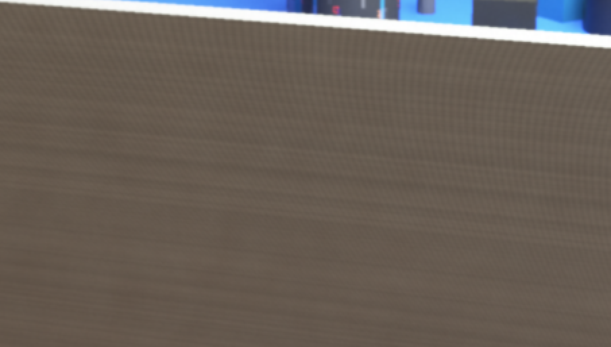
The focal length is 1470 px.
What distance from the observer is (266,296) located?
2.747ft

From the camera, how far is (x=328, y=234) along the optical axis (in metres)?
0.814

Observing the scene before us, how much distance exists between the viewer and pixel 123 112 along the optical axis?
82.2 cm

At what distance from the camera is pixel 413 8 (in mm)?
1269

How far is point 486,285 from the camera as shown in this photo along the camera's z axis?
0.800m

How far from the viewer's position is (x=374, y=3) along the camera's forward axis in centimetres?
112.4

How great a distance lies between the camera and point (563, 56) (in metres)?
0.746

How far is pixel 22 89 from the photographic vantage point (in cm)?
83.4
